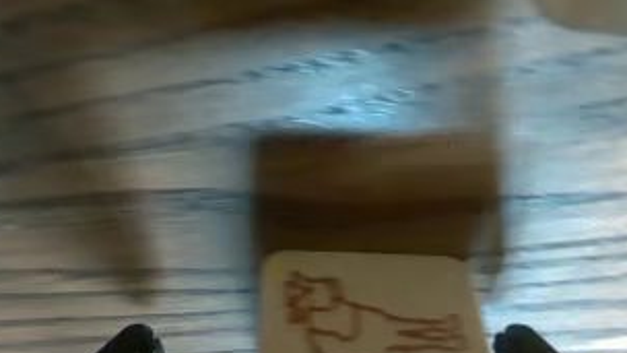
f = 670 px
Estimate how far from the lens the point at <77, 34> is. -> 74 millimetres.
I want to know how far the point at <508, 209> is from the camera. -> 91 millimetres.
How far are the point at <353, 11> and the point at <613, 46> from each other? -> 30 millimetres.
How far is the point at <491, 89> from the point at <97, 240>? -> 57 millimetres.
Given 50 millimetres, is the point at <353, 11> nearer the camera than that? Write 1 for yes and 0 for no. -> 0
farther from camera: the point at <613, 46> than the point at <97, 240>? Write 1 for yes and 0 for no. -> 0
